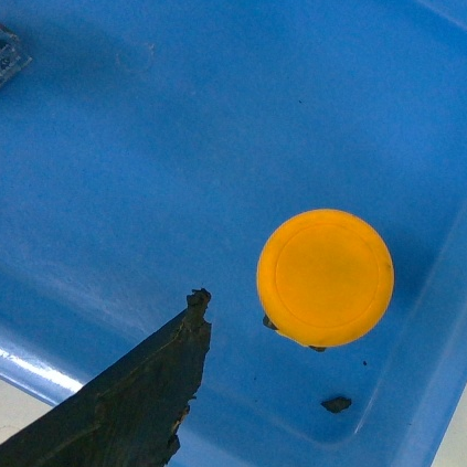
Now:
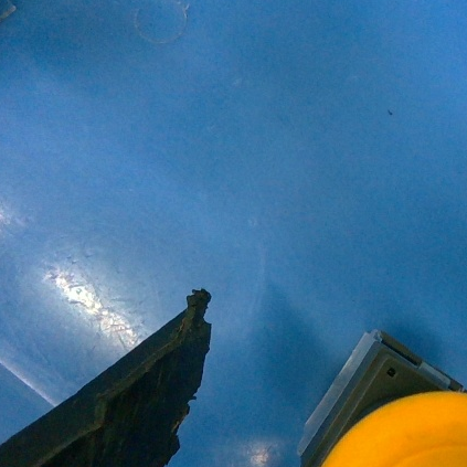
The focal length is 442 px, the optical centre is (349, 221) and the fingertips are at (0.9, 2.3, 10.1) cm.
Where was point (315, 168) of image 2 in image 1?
[253, 143]
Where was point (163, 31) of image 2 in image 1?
[138, 64]
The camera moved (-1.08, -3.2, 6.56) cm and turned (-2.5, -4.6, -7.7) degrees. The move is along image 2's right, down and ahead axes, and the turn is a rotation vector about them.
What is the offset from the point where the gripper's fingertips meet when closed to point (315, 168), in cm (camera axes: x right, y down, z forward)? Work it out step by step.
Match in image 1: (253, 143)
Lens distortion: small
With the camera's turn undone = (253, 143) rotated by (2.5, 4.6, 7.7) degrees = (301, 114)
Parallax in y = 114 - 168 = -54 px
Pixels from centre = 114 - 221 = -107 px
Depth = (focal length × move down - pixels from centre × move ahead) / parallax = (442 × (-3.2) - (-107) × 6.56) / (-54) = (-1414.4 - (-701.92)) / (-54) = -712.48 / (-54) = 13.2 cm
Right of the camera = (x - centre x) × depth / focal length = (315 - 349) × 13.2 / 442 = -1.0 cm
Down from the camera = (y - centre y) × depth / focal length = (168 - 221) × 13.2 / 442 = -1.6 cm
Offset = (right, down, depth) - fingertips = (-1.0, -1.6, 13.2) - (0.9, 2.3, 10.1) = (-1.9, -3.9, 3.1) cm
Would the fingertips close on that exact spot? no
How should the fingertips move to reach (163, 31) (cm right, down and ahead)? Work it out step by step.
Match in image 1: (138, 64)
Lens distortion: small
With the camera's turn undone = (138, 64) rotated by (2.5, 4.6, 7.7) degrees = (200, 23)
Parallax in x = 200 - 163 = 37 px
Pixels from centre = 200 - 349 = -149 px
Depth = (focal length × move right - pixels from centre × move ahead) / parallax = (442 × (-1.08) - (-149) × 6.56) / 37 = (-477.36 - (-977.44)) / 37 = 500.08 / 37 = 13.5 cm
Right of the camera = (x - centre x) × depth / focal length = (163 - 349) × 13.5 / 442 = -5.7 cm
Down from the camera = (y - centre y) × depth / focal length = (31 - 221) × 13.5 / 442 = -5.8 cm
Offset = (right, down, depth) - fingertips = (-5.7, -5.8, 13.5) - (0.9, 2.3, 10.1) = (-6.6, -8.1, 3.4) cm
Would the fingertips close on that exact spot? no
